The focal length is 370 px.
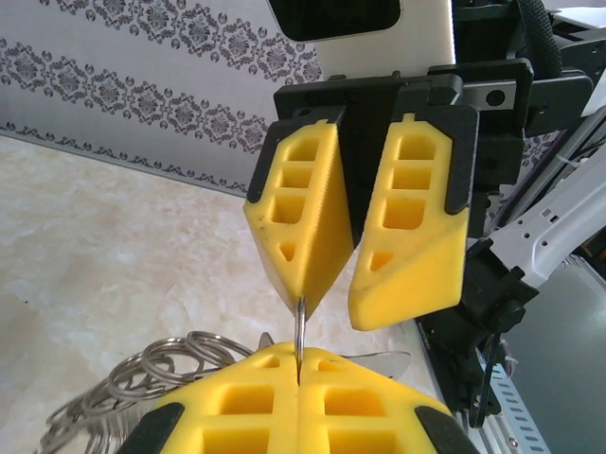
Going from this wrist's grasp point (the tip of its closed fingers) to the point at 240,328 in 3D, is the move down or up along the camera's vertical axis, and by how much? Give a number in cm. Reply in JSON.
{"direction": "down", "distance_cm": 7.5}

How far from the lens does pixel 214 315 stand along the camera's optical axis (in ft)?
1.36

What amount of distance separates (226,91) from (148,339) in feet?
1.35

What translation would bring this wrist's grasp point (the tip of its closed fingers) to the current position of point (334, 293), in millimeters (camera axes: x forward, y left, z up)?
(414, -51, -52)

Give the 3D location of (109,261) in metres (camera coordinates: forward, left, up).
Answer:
(0.423, 0.214, -0.036)

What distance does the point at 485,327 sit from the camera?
43.0 centimetres

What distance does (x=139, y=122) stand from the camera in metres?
0.63

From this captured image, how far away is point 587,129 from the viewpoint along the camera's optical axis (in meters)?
0.64

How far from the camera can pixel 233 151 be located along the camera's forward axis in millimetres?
665

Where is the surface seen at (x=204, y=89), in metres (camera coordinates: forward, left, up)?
(0.600, 0.148, 0.228)

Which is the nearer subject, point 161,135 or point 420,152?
point 420,152

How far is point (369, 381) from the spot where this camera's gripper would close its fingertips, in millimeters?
25

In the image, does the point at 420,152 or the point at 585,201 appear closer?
the point at 420,152

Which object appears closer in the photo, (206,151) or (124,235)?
(124,235)

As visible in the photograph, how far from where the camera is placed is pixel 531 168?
28.05 inches

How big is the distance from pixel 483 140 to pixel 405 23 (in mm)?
50

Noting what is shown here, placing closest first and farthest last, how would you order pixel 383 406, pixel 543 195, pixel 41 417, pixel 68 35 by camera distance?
pixel 383 406, pixel 41 417, pixel 68 35, pixel 543 195

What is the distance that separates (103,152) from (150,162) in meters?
0.08

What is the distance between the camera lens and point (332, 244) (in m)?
0.13

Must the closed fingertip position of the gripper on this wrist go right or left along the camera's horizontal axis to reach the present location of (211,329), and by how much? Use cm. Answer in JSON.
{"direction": "left", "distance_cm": 9.2}

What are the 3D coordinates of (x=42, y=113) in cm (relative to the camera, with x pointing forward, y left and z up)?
(60.8, 42.0, 19.4)

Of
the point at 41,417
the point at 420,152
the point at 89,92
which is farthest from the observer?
the point at 89,92

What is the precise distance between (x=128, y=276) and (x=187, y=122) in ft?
1.04

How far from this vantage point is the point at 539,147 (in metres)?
0.69

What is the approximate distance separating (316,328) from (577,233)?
29.3 centimetres

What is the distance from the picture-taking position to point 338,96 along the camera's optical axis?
140mm

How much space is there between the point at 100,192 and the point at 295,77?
0.34 metres
